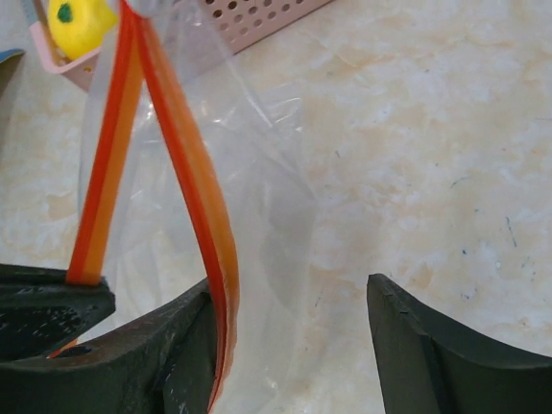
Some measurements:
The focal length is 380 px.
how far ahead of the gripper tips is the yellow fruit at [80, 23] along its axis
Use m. 0.238
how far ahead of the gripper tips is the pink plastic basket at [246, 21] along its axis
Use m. 0.287
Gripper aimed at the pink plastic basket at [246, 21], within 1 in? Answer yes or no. no
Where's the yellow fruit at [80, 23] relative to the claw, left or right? left
